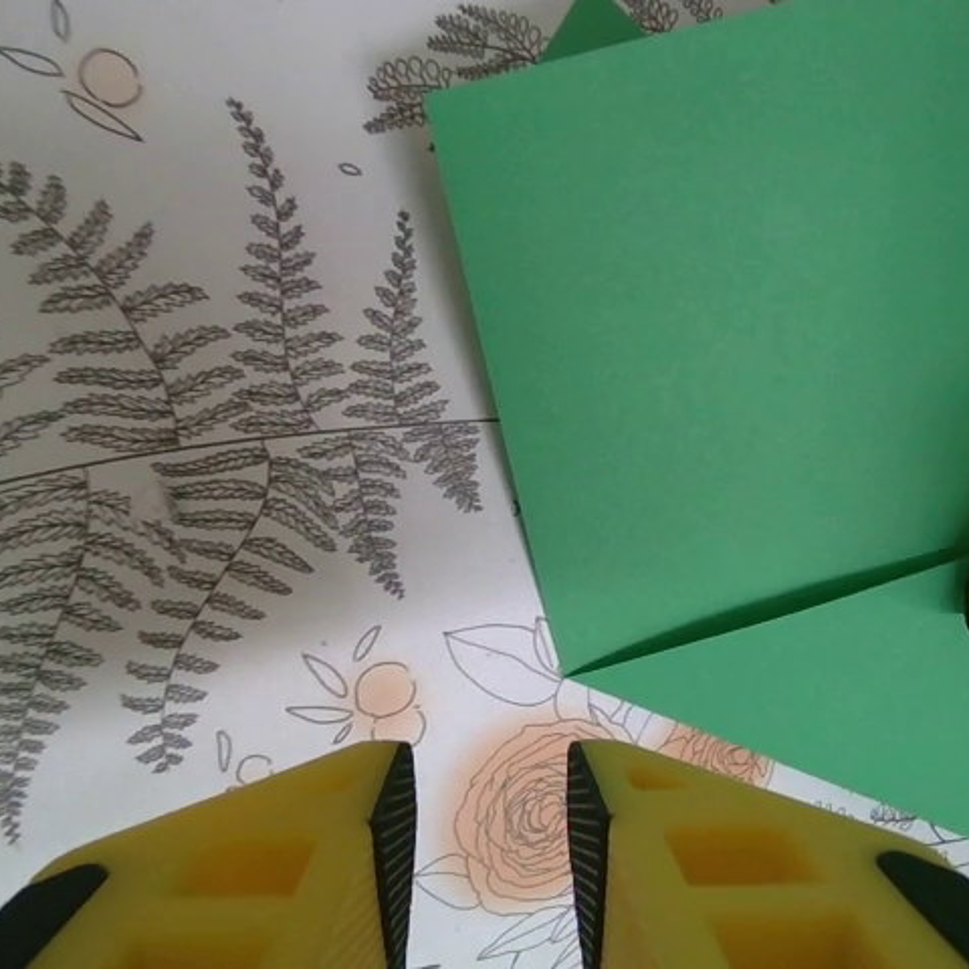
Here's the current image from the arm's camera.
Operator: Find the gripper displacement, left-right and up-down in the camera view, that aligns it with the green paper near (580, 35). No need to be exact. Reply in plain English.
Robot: The sideways and vertical offset from the gripper's axis to the green paper near (580, 35) is 1 cm to the right and 8 cm up.
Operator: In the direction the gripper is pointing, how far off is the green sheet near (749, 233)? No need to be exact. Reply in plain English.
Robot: Along where the gripper points, the separation between its tips and the green sheet near (749, 233) is 6 cm.
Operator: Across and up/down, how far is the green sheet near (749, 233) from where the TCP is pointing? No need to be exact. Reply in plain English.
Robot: The planar move that aligns the end effector with the green sheet near (749, 233) is 4 cm to the right and 5 cm up.
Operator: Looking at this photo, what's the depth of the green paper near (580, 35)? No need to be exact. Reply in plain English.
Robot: The photo places the green paper near (580, 35) at a depth of 13 cm.
